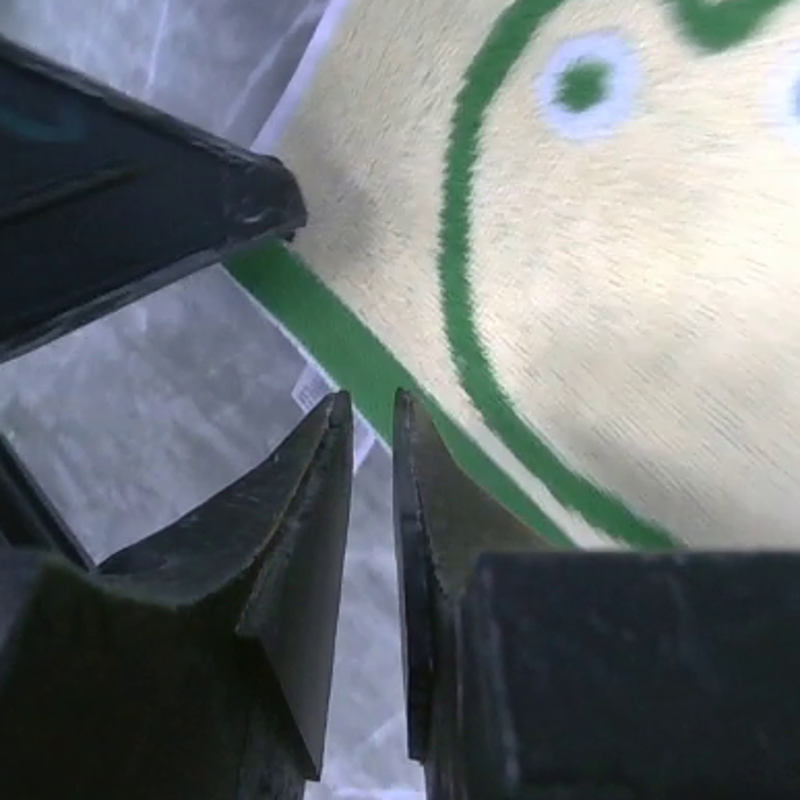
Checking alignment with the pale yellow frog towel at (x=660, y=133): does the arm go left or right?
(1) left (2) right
2
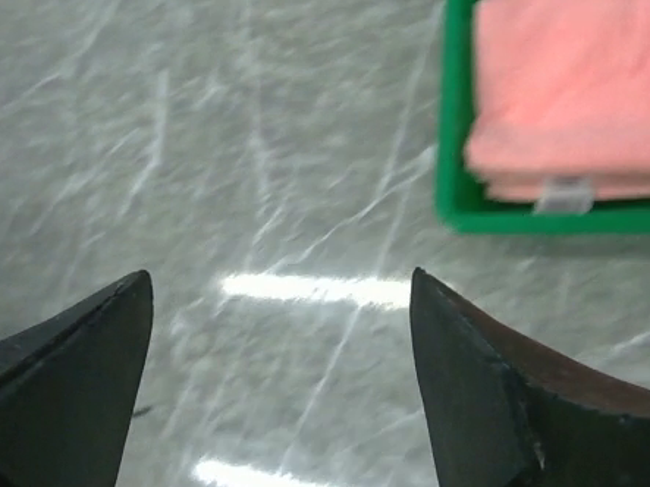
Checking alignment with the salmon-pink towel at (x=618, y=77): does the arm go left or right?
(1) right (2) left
1
